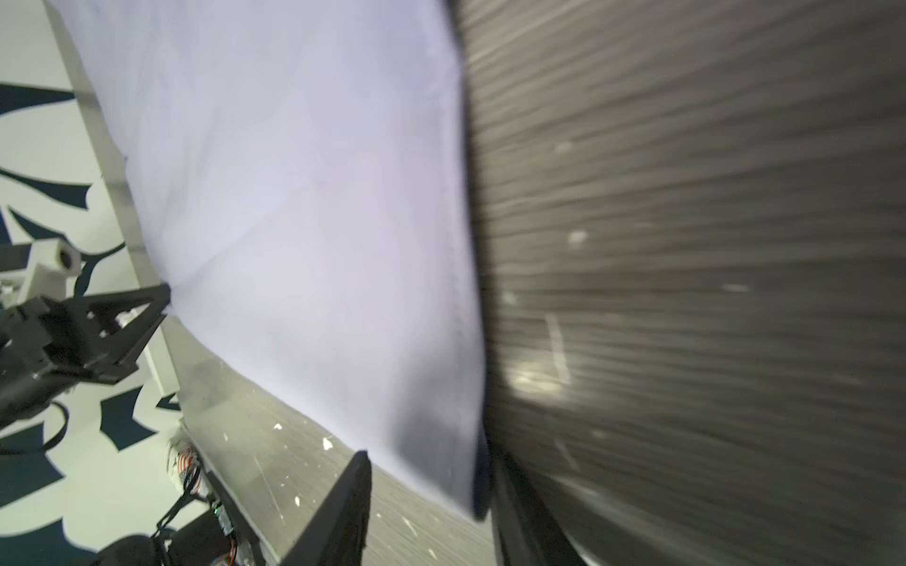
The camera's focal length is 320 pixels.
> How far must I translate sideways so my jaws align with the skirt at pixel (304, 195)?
Roughly 0.040 meters left for the skirt at pixel (304, 195).
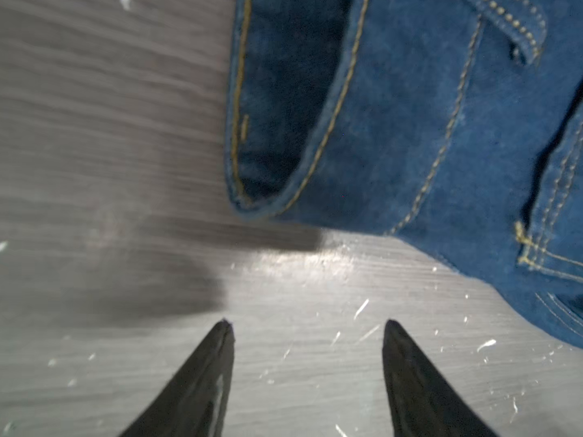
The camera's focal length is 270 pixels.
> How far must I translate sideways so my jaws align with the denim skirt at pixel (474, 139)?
Roughly 0.064 meters right for the denim skirt at pixel (474, 139).
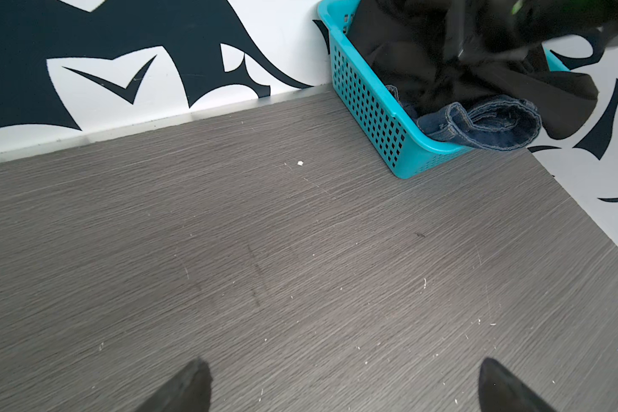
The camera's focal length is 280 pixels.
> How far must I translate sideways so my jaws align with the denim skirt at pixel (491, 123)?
Roughly 0.163 meters right for the denim skirt at pixel (491, 123).
